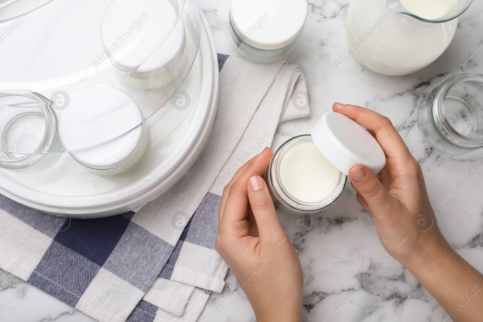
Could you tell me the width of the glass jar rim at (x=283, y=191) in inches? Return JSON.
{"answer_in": 2.6}
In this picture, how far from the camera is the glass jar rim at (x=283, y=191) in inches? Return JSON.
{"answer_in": 13.9}
